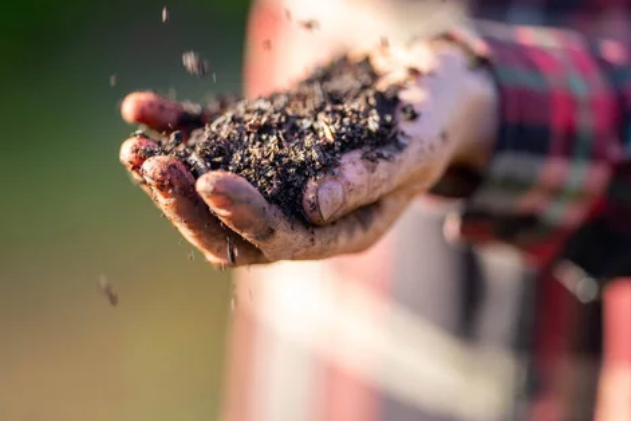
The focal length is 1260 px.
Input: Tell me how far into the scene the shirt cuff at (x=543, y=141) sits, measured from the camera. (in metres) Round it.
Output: 0.51 metres.
